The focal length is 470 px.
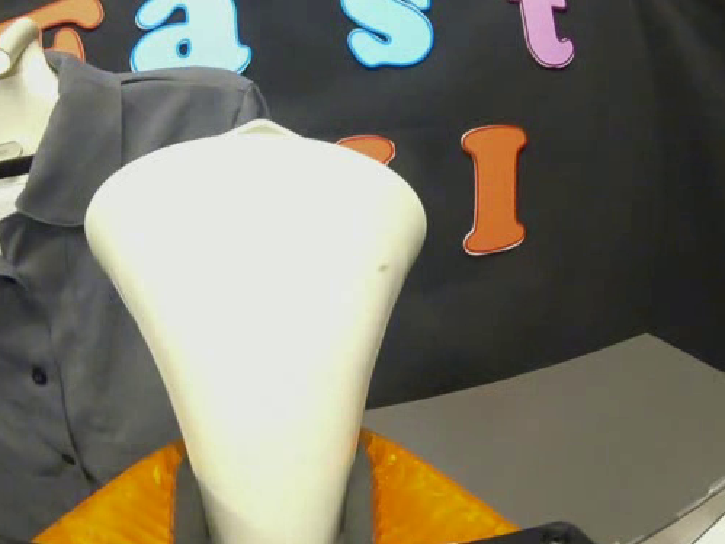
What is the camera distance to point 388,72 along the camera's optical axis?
952 millimetres

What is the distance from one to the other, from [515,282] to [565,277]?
18.7cm

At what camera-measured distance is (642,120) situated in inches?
47.55

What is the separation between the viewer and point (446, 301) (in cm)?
116.1

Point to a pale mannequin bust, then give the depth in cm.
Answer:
(7,112), 27.8 cm

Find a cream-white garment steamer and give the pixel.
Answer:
[260, 323]

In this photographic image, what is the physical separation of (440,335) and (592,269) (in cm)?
53.2

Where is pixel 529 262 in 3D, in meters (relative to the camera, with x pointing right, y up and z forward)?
(0.453, 0.020, 1.206)

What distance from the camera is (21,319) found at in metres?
0.273

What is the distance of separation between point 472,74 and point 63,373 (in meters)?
1.078

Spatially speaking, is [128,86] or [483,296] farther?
[483,296]

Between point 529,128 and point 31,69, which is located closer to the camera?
point 31,69

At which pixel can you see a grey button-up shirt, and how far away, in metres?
[13,309], 0.271 metres

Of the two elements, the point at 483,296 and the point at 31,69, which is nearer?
the point at 31,69

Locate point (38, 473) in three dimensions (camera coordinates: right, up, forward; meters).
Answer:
(-0.255, -0.206, 0.285)

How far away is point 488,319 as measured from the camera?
3.981ft

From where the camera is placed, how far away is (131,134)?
292 millimetres

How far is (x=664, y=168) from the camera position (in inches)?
48.98

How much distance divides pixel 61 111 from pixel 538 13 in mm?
1232

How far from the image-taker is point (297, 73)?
0.895 m
